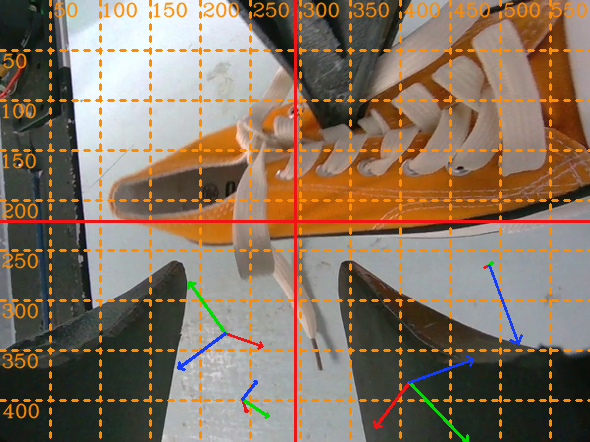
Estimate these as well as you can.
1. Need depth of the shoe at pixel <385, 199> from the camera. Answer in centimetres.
15.0
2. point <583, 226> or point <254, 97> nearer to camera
point <583, 226>
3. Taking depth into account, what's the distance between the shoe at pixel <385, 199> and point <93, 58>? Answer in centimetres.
30.3
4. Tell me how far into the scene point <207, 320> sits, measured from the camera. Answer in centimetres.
26.5
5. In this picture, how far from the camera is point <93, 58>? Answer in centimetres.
32.7
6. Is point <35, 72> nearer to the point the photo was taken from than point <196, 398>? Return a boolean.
False
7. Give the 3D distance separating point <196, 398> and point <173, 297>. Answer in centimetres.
17.7
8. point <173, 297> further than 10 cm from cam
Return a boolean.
True
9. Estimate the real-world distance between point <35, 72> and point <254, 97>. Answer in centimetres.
24.9
